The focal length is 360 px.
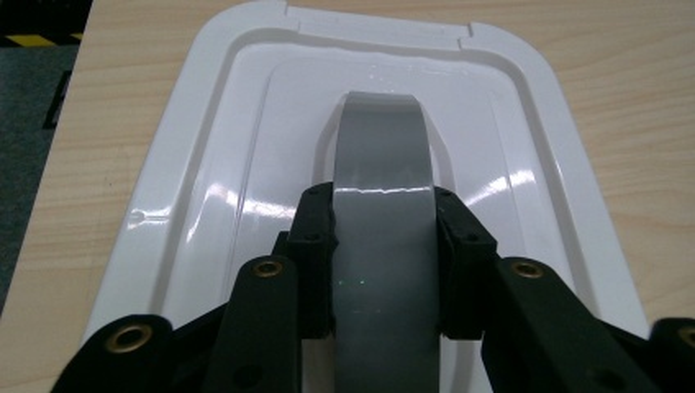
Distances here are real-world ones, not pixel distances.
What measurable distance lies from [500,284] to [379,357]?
3.2 cm

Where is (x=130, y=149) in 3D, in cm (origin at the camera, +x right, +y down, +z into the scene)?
(-9.7, -2.1, 15.7)

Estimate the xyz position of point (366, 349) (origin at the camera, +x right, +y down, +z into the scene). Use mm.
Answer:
(4, 34, 80)

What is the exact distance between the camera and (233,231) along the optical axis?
0.451 ft

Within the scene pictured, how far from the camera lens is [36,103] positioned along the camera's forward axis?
3.447 feet

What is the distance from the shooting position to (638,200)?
16.1 cm

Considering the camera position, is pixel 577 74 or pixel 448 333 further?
pixel 577 74

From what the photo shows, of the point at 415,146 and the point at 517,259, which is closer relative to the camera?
the point at 517,259

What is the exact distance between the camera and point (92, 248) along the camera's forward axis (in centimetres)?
13.6

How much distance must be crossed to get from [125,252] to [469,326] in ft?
0.381

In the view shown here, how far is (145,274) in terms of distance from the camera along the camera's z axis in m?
0.123

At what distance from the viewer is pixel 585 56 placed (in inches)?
8.04

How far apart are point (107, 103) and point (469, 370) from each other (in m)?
0.190

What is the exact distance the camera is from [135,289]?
12.0 cm

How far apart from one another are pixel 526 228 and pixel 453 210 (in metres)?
0.078

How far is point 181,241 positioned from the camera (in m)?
0.136

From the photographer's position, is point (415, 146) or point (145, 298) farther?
point (145, 298)
